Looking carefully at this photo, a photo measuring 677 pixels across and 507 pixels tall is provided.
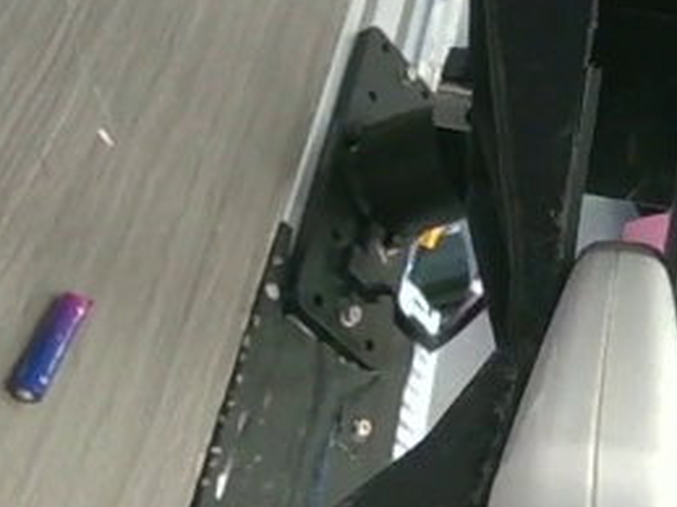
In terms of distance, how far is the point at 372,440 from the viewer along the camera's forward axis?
565 millimetres

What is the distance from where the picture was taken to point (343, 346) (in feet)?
1.830

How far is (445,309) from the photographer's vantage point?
0.634 m

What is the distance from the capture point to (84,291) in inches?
18.02

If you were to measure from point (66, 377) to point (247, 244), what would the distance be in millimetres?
120

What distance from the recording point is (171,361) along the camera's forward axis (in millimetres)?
482

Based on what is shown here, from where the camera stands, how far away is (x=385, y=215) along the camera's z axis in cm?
58.9

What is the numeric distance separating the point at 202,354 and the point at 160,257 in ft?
0.143

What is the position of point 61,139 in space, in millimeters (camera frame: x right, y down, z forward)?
(-102, -44, 468)

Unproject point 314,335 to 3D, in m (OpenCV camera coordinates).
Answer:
(-0.008, 0.039, 0.553)

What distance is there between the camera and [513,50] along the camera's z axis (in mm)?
177

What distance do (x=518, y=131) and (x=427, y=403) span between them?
0.441 meters

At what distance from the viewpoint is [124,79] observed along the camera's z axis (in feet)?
1.653

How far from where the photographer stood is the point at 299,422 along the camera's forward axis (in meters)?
0.529

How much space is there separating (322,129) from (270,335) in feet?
0.422

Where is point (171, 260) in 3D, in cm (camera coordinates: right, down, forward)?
(-6.5, 0.2, 49.7)
